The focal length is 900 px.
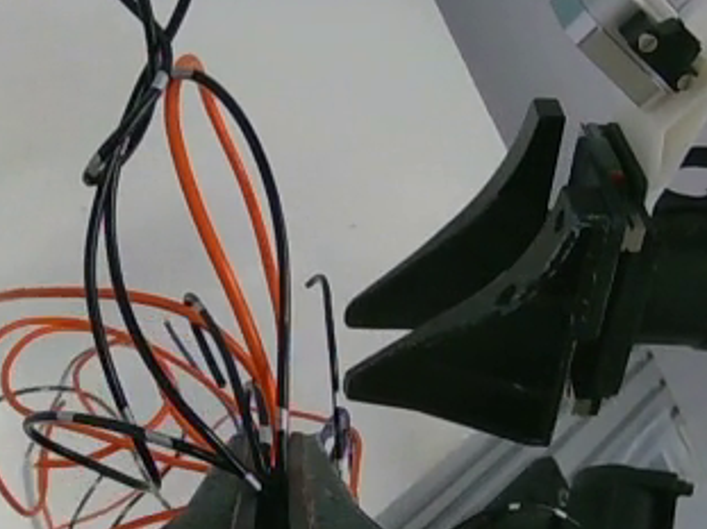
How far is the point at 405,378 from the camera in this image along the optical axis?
345mm

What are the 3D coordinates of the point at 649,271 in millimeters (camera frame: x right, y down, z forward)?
(95, 3, 303)

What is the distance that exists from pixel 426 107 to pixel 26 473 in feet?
1.52

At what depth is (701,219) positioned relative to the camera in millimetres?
319

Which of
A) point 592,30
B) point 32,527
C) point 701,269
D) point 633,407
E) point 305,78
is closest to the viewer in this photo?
point 592,30

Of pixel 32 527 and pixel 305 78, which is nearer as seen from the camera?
pixel 32 527

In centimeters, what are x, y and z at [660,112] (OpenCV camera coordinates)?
(9.6, -4.8, 29.9)

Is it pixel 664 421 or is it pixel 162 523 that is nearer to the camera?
pixel 162 523

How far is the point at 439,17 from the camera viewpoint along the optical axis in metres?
0.83

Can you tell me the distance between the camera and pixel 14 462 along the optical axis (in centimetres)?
44.4

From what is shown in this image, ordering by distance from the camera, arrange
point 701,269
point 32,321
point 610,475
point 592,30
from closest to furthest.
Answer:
point 592,30 < point 701,269 < point 32,321 < point 610,475

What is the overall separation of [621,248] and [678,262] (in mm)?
26

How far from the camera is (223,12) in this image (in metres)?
0.65

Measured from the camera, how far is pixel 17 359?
463mm

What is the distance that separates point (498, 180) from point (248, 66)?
0.33m

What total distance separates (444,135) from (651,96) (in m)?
0.48

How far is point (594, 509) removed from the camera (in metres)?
0.57

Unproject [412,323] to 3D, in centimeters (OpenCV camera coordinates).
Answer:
(2.2, 2.6, 38.3)

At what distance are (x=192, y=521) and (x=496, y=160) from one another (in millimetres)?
740

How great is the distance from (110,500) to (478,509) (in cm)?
30.2

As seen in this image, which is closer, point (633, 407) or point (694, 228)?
point (694, 228)

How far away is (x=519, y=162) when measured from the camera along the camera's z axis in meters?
0.35

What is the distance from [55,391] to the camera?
1.548 ft
